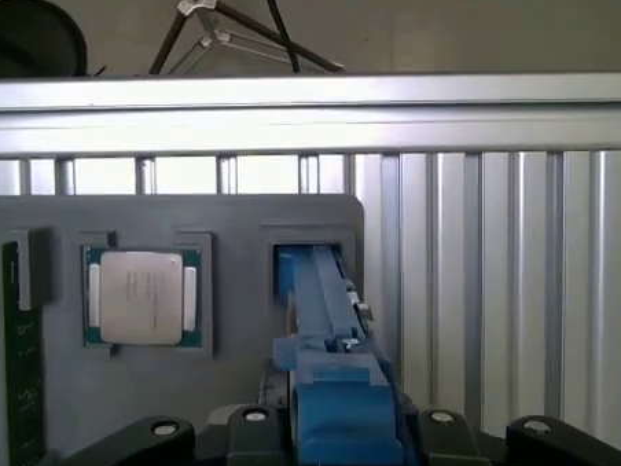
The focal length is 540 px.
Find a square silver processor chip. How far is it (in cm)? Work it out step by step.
Pixel: (140, 282)
Edges: (140, 252), (140, 344)
Size in the image = 344 − 252 = 92 px
True size ≈ 4.1 cm
Depth = focal length × true size / size in the image = 540 × 4.1 / 92 = 24.1 cm
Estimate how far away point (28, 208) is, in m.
0.255
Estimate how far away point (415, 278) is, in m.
0.262
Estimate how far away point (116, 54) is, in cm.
105.0
